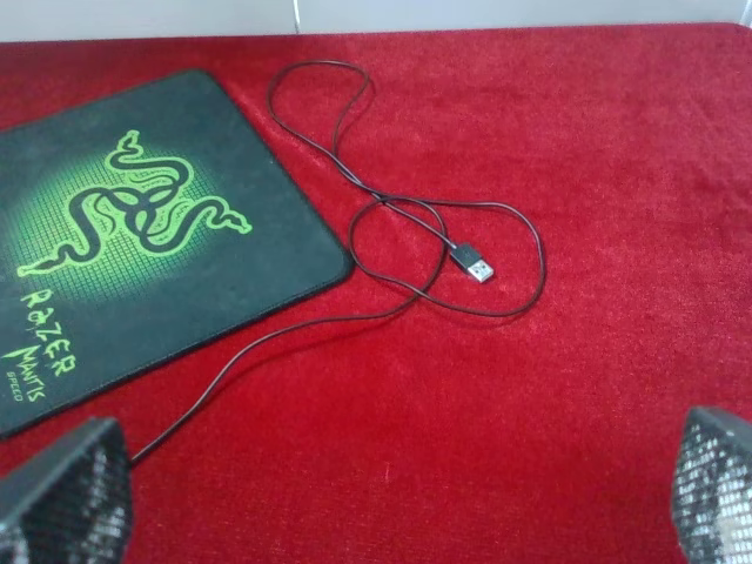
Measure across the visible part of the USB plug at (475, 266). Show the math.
True span ≈ 3.2 cm
Endpoints: (456, 246), (488, 279)
Span in pixels = √((488 - 456)² + (279 - 246)²) = 46 px
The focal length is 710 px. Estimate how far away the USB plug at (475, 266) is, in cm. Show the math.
Depth = focal length × true span / span in pixels = 710 × 3.2 / 46 = 49.4 cm
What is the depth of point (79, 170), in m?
0.539
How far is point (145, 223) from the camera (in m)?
0.500
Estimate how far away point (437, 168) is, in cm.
52.7
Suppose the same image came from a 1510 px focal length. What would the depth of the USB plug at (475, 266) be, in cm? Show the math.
Depth = focal length × true span / span in pixels = 1510 × 3.2 / 46 = 105.0 cm
